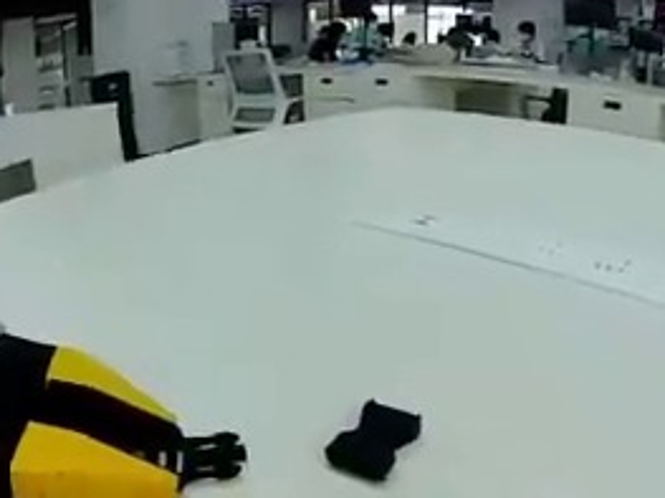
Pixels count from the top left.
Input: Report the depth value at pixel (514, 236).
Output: approx. 13.1 inches
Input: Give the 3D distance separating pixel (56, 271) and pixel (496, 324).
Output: approx. 11.4 inches
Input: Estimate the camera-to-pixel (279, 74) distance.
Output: approx. 127.3 inches
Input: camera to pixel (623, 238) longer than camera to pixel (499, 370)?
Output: yes
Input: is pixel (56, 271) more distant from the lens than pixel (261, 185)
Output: no
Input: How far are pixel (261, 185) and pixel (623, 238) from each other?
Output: approx. 12.5 inches
